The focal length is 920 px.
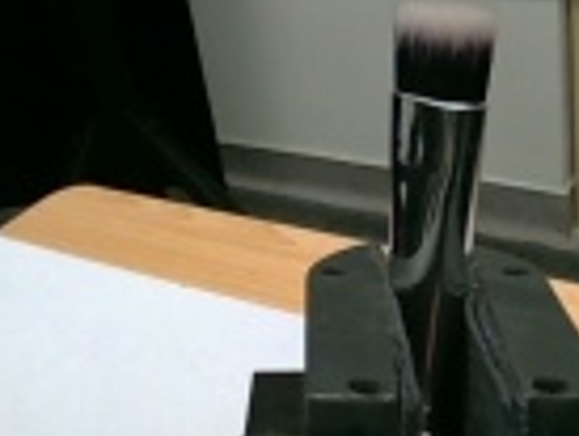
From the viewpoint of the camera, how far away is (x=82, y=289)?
513 millimetres

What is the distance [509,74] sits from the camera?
4.863ft

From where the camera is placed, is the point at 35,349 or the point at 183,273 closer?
the point at 35,349

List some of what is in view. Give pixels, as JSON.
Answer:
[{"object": "makeup brush", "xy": [428, 184]}]

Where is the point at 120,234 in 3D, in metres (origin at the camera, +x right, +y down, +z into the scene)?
(-0.108, 0.012, 0.599)

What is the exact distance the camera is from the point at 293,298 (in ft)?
1.65

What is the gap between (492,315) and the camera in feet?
0.29

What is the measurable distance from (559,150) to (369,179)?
387mm

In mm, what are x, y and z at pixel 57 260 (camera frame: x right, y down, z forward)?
(-135, 26, 546)

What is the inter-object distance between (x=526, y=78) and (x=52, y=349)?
1.16 m

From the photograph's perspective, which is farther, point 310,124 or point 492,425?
point 310,124

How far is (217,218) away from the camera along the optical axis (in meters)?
0.60

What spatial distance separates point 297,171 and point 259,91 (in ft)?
0.58

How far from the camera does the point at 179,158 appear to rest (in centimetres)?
163.0

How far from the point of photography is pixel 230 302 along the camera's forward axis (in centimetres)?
47.6

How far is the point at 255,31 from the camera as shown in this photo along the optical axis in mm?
1728

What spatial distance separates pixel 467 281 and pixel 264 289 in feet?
1.38

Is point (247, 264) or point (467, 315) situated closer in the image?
point (467, 315)
